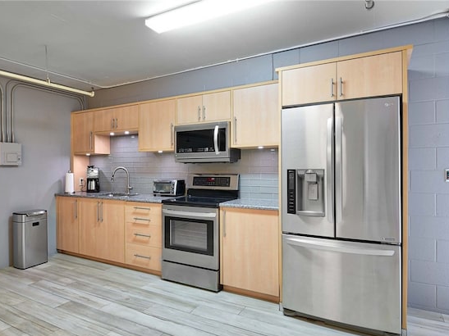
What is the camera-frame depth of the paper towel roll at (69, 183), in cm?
477.7
